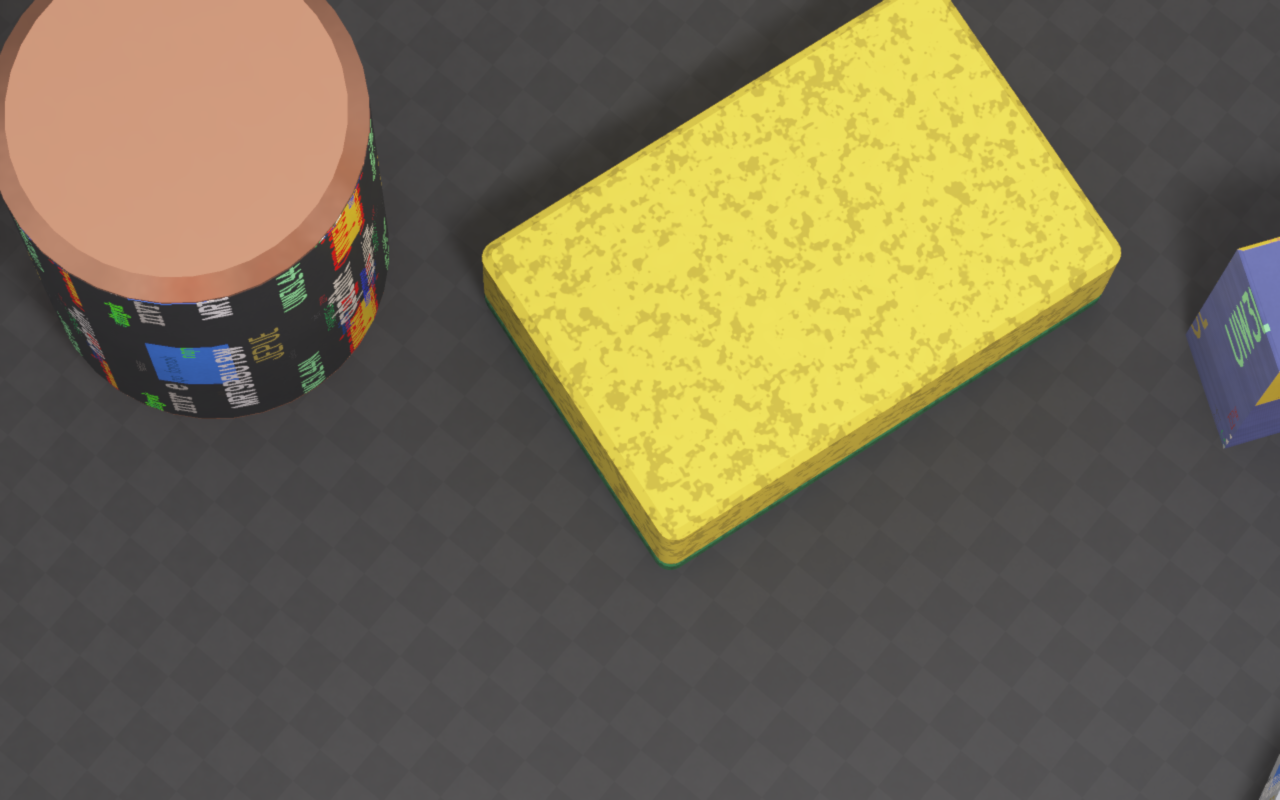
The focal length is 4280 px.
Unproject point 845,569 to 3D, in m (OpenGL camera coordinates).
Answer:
(0.044, -0.036, -0.918)

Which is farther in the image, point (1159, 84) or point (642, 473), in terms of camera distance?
point (1159, 84)

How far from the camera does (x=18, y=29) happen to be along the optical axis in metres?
0.829

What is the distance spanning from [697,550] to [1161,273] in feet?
0.395

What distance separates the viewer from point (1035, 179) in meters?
0.901

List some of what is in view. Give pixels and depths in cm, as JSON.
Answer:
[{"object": "sponge", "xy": [797, 273], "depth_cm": 89.5}]

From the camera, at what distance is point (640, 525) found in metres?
0.905

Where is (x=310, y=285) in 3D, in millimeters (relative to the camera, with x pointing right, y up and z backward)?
(-65, 23, -844)

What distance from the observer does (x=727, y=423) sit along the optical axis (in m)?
0.887

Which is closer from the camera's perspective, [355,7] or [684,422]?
[684,422]

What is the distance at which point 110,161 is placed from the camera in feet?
2.693

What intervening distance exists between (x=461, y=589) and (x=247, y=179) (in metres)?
0.131

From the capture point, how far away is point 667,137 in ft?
2.960

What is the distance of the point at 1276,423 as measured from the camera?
2.997ft

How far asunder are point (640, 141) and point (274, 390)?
101 mm

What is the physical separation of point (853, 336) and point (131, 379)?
151mm

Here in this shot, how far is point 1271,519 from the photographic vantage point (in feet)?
3.027
